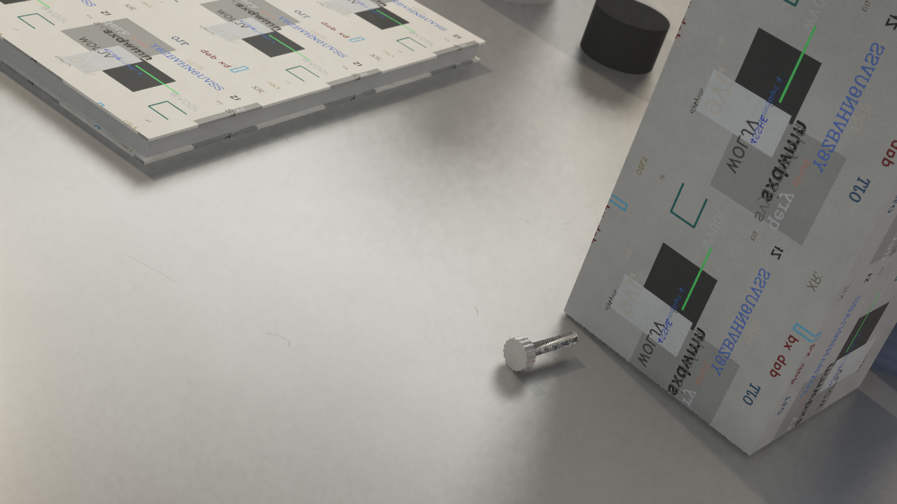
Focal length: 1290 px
**How far away from the viewer does point x=490, y=1 sit?**
0.605 m

**From where this photo was taken, how far away is the bolt at pixel x=528, y=351?**
0.360 m

**Is the cap at pixel x=624, y=35 set back farther from the camera than point x=2, y=260? True or false?**
true

**What's the depth of point x=236, y=4 in this frame?**
0.496 m

**Does point x=769, y=313 or point x=331, y=94 sit farther from the camera?**
point x=331, y=94

**Give me the depth of point x=82, y=152.**
0.395 m

**At what distance from the camera does point x=557, y=496 appear?**
0.325 m

